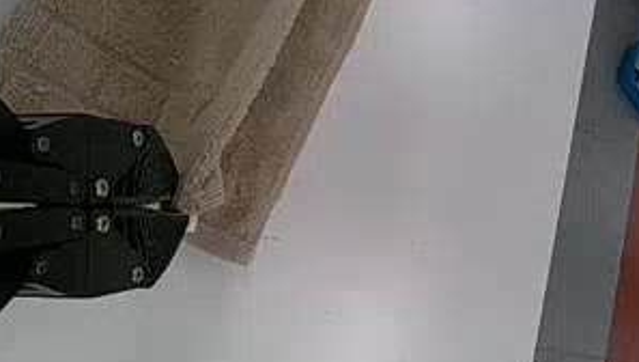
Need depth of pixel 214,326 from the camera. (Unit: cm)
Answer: 27.6 cm
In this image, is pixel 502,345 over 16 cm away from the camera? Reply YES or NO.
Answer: YES
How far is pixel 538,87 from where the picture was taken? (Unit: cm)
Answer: 41.2 cm
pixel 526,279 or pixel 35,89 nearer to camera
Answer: pixel 35,89
